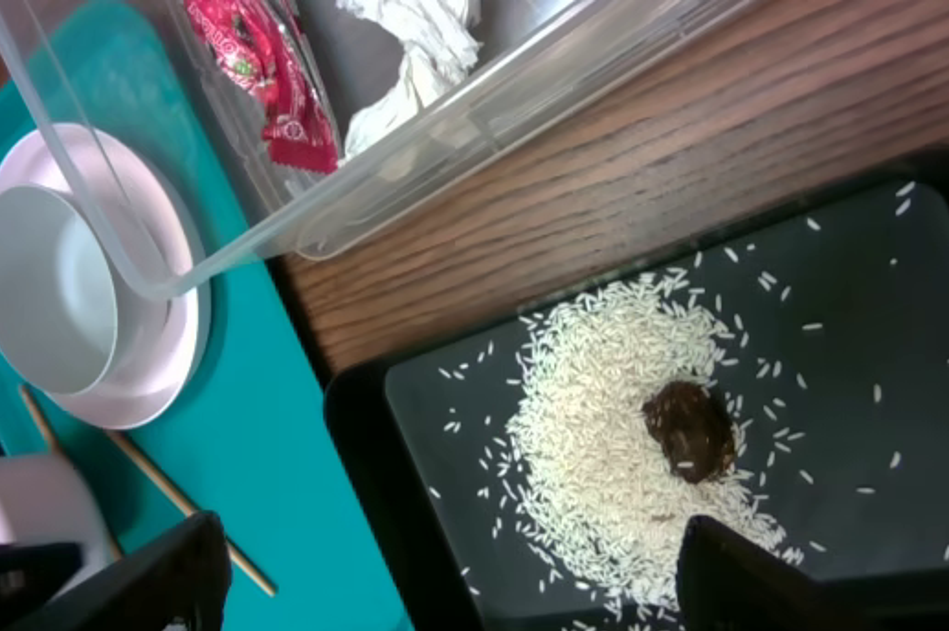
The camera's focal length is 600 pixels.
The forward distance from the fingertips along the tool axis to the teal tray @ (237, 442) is twenty-three centimetres.
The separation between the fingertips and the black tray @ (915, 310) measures twenty-one centimetres.
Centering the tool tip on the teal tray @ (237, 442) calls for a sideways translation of thirteen centimetres to the left.
